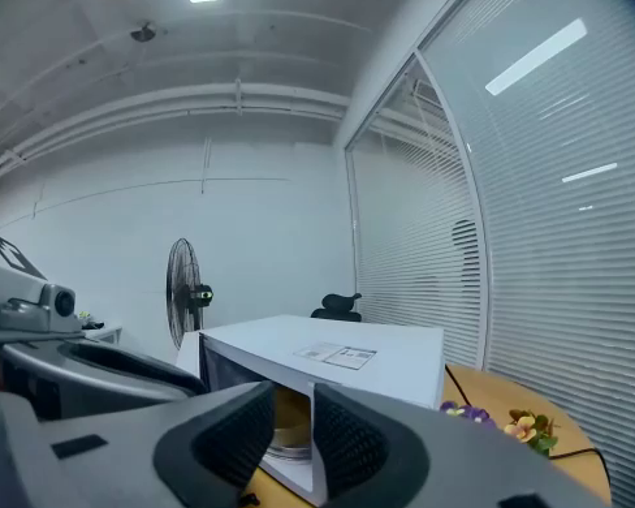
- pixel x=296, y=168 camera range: 1.957 m.
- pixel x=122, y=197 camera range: 1.411 m.
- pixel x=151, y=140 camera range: 1.572 m.
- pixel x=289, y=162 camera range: 1.953 m.
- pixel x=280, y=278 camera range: 1.728 m.
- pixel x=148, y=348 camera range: 1.283 m.
